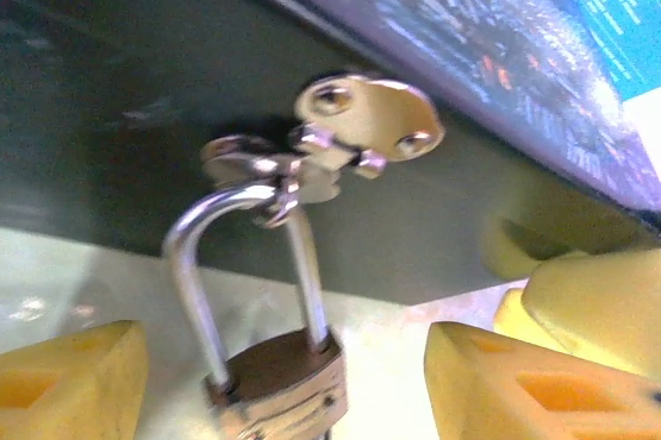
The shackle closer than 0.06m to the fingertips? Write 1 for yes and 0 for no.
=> 1
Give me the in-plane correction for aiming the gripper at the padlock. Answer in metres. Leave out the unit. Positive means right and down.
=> (-0.001, 0.014)
